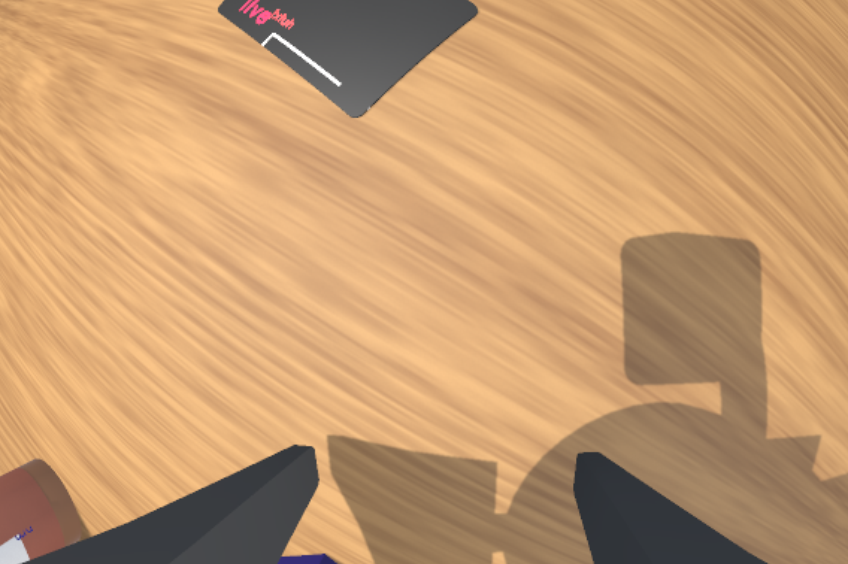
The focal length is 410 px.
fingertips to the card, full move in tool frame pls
3.1 cm left, 13.4 cm up and 1.6 cm forward to reach the card.
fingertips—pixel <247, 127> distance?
Roughly 12.3 cm.
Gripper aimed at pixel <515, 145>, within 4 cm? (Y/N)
N
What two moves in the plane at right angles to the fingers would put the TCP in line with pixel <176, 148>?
Slide 9.6 cm left and 10.2 cm up.
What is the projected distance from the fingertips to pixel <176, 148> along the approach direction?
Still 1.5 cm.
